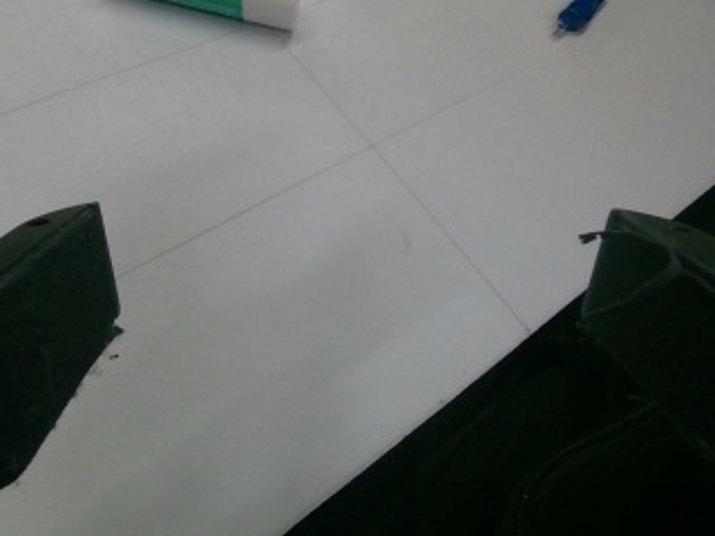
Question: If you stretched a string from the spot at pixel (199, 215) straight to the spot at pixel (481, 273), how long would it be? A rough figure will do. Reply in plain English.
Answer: Around 12 centimetres, point to point.

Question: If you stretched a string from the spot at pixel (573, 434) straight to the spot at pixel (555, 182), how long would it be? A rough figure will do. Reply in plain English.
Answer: Around 12 centimetres, point to point.

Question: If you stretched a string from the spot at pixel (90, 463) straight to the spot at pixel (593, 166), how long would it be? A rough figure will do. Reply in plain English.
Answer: Around 26 centimetres, point to point.

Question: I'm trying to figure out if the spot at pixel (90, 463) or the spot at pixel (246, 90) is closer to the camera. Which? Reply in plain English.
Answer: The spot at pixel (90, 463).

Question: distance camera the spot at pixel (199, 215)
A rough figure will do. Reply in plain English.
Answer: That's 19 centimetres.

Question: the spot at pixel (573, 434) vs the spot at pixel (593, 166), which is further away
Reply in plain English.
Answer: The spot at pixel (593, 166), it's more distant.

